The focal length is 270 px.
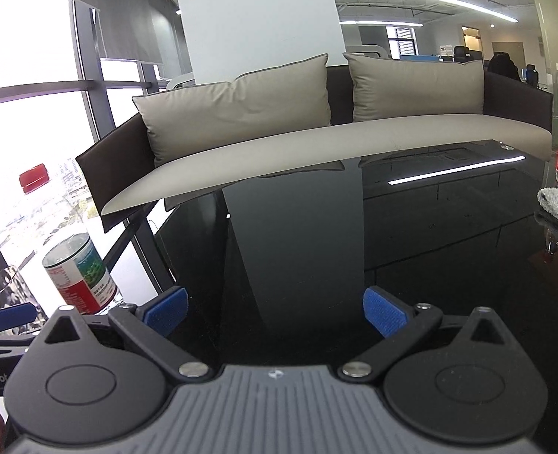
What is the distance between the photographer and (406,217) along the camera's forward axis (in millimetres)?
372

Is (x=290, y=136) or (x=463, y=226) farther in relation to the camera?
(x=290, y=136)

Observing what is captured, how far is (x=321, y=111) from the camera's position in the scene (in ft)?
4.252

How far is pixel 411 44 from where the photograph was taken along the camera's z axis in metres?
5.024

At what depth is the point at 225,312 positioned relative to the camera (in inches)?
10.89

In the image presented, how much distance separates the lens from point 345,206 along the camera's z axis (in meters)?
0.441

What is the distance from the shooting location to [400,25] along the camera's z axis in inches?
189.31

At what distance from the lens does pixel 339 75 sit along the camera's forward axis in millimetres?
1254

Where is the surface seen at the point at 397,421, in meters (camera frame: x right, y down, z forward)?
(0.025, 0.040, 0.043)

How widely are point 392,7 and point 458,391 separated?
7187 millimetres

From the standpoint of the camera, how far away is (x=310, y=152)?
0.899 metres

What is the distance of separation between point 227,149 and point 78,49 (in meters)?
1.883

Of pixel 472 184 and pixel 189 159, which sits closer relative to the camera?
pixel 472 184

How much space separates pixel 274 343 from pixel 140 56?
3307mm

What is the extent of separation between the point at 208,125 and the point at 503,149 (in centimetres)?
118.5

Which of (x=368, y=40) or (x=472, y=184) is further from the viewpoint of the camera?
(x=368, y=40)

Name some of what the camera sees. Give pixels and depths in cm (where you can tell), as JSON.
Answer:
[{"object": "cloth", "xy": [557, 204]}, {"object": "bottle", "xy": [79, 275], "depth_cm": 21.9}]

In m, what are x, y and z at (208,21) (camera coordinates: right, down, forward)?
(-0.413, -1.212, 1.259)
